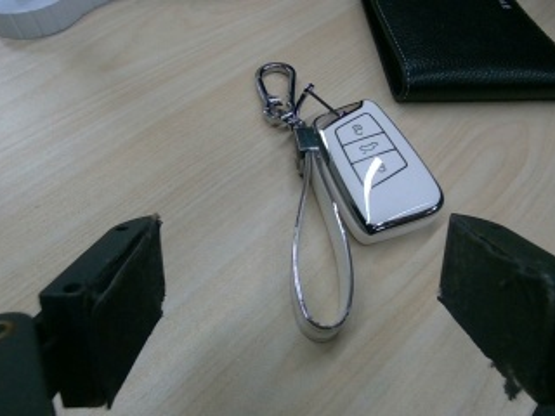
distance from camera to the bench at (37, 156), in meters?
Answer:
0.168 meters.
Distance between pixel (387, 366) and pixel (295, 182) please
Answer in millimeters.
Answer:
80 millimeters.
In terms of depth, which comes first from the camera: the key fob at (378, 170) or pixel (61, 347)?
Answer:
Pixel (61, 347).
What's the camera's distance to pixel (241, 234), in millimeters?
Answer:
149 millimeters.
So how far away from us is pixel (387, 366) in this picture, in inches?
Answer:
4.9 inches.
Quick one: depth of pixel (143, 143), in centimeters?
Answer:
17.4 centimeters.
